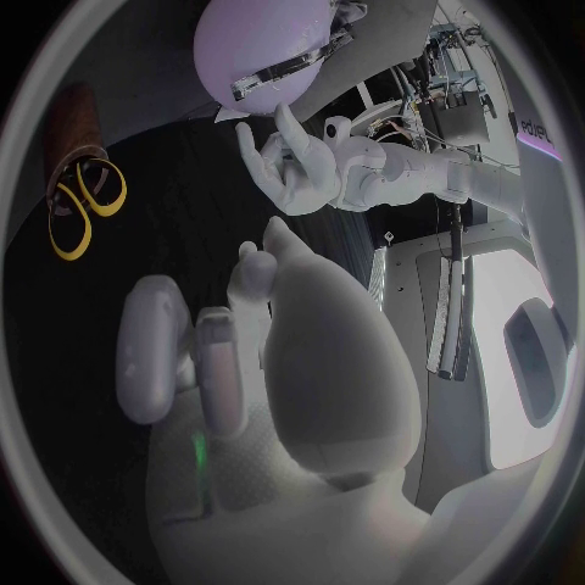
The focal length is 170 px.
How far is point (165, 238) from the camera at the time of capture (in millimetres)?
473

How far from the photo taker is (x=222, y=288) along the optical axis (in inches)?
25.13

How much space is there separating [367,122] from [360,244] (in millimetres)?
1212

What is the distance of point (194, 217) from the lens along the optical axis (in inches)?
22.14

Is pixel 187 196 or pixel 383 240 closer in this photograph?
pixel 187 196

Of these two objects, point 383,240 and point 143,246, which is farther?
point 383,240

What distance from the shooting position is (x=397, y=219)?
2252 millimetres

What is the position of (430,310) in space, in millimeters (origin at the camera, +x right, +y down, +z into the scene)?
(1561, 159, 1388)

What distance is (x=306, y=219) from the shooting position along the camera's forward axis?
1147mm

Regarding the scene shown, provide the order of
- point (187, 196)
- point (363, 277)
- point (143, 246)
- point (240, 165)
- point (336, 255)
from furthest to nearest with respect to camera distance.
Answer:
point (363, 277) > point (336, 255) > point (240, 165) > point (187, 196) > point (143, 246)

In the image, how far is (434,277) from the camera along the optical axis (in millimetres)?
1591

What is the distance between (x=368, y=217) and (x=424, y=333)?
6.049 feet

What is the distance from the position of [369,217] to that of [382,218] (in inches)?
8.38

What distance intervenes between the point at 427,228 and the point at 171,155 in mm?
3160

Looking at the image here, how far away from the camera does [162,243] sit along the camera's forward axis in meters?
0.466

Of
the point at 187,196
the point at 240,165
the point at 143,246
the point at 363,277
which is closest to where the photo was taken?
the point at 143,246

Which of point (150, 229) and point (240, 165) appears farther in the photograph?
point (240, 165)

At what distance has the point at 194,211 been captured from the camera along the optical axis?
563 millimetres

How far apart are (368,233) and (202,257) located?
104.48 inches

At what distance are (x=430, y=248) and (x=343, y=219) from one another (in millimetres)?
1577

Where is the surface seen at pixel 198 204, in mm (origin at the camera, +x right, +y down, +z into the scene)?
(-366, -288, 576)

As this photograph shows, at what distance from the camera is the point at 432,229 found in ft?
6.481

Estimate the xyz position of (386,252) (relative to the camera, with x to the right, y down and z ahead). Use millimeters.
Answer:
(1667, -527, 2439)
